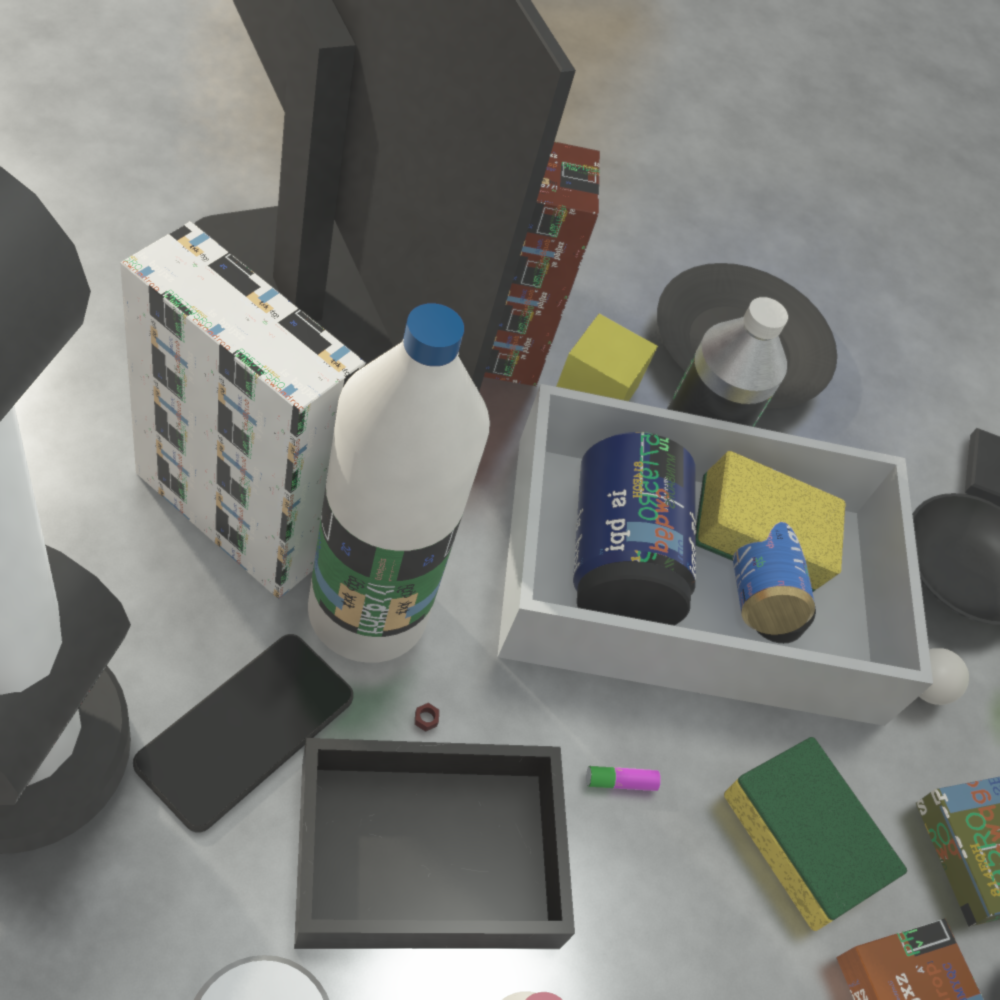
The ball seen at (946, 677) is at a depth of 0.91 metres.
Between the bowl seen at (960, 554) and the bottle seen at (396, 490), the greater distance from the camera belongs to the bowl.
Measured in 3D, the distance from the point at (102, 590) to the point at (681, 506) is 0.41 metres.
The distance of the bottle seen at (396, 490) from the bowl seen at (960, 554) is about 0.56 metres.
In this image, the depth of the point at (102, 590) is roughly 0.69 metres.
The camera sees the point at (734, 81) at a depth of 1.34 metres.
